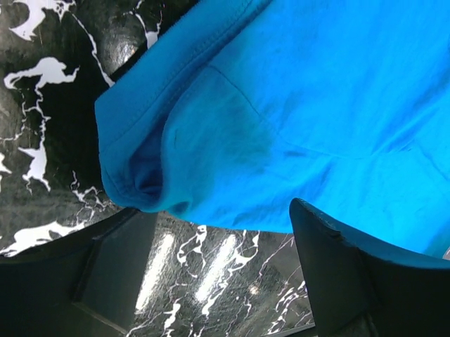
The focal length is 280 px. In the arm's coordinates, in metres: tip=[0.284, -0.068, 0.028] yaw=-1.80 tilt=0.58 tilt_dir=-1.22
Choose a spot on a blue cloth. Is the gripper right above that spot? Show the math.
Blue cloth: at (264, 103)
Going straight down, the gripper lands at: (215, 197)
Error right in the picture ≈ 0.029 m
Error up in the picture ≈ 0.050 m
Picture right, in the arm's axes = (cos(yaw), sin(yaw)) = (cos(-1.80), sin(-1.80)) = (-0.227, -0.974)
Picture up, in the arm's axes = (-sin(yaw), cos(yaw)) = (0.974, -0.227)
Move = error right * picture right + error up * picture up = 0.029 * (-0.227, -0.974) + 0.050 * (0.974, -0.227) = (0.042, -0.040) m
New position = tip + move = (0.284, -0.068) + (0.042, -0.040) = (0.326, -0.108) m
Length of the move = sqrt(0.042^2 + (-0.040)^2) = 0.058 m
Lined up (within 0.02 m)? 0.058 >= 0.02, so no
